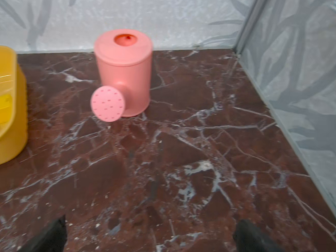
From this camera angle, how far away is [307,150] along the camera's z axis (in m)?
0.394

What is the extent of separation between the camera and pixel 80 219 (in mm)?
230

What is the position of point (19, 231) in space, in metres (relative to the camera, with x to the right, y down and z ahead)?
(-0.201, 0.133, 0.209)

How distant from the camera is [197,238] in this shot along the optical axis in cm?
24.3

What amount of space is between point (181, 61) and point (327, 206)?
0.386 meters

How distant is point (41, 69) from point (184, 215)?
43.4cm

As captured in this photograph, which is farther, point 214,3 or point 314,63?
point 214,3

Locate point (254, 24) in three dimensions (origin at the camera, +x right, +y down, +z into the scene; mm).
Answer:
(231, -257, 504)

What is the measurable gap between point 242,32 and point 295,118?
271 mm

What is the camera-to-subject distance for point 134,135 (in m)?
0.321

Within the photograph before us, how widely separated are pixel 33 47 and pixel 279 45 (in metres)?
0.642

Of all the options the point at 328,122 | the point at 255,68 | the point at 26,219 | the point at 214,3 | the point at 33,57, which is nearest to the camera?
the point at 26,219

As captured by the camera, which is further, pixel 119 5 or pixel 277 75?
pixel 277 75

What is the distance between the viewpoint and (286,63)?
435 millimetres

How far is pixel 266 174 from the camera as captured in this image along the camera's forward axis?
1.030ft

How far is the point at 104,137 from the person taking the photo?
0.307 meters

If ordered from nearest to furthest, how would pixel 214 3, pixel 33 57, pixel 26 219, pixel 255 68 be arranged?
pixel 26 219
pixel 33 57
pixel 214 3
pixel 255 68

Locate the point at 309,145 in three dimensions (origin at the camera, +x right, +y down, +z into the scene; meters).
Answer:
(0.287, 0.037, 0.392)

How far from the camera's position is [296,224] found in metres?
0.274

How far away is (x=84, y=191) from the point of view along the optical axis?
25.1 cm

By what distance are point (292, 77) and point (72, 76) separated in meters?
0.503

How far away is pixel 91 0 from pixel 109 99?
0.346 m

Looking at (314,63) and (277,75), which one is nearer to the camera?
(314,63)
